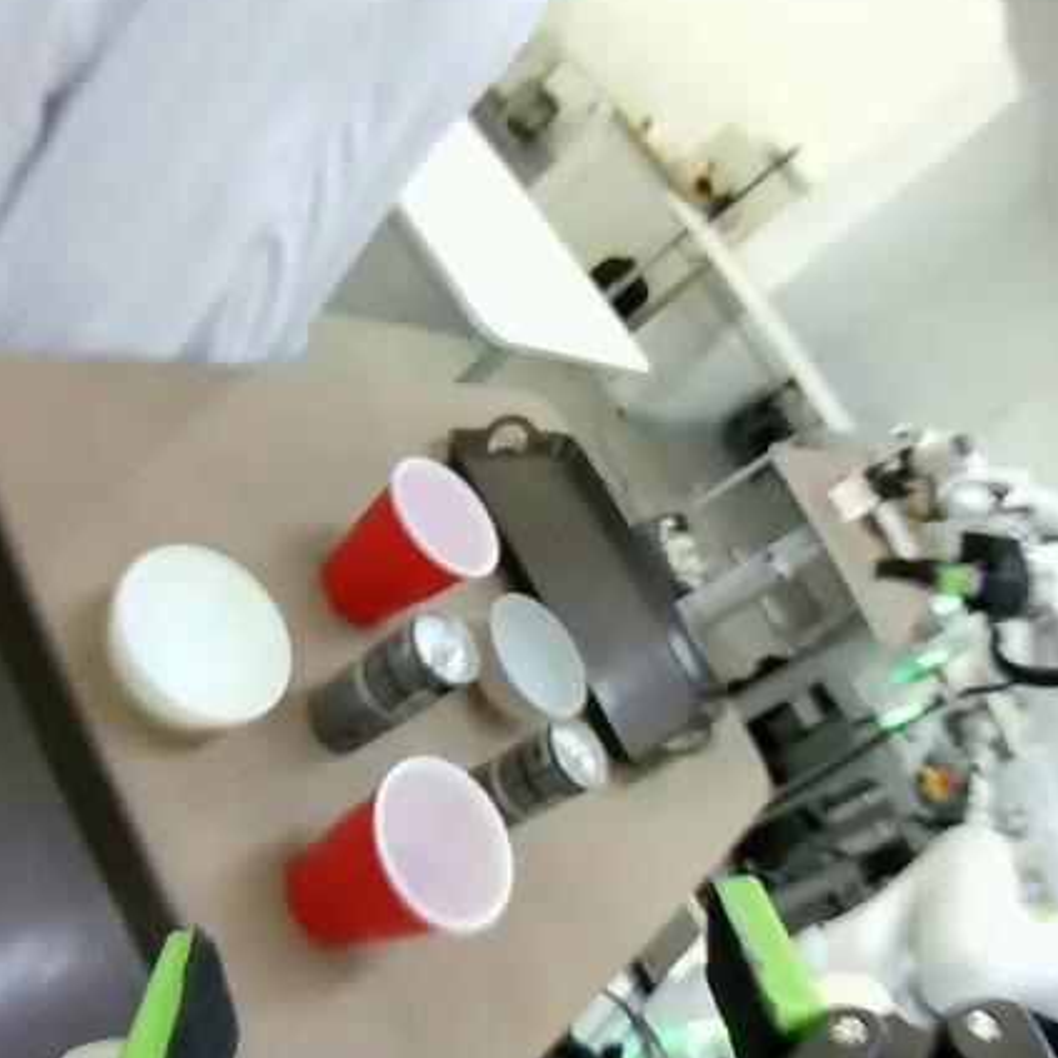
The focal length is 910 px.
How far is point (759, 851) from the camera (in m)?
2.821
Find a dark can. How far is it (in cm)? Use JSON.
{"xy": [423, 661], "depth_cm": 52.9}
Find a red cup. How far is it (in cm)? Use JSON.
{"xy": [423, 539], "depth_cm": 60.6}
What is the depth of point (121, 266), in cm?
61.9
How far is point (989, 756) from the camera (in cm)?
260.0
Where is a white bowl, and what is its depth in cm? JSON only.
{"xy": [196, 636], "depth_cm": 50.0}
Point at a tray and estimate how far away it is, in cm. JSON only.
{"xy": [569, 549], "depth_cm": 99.0}
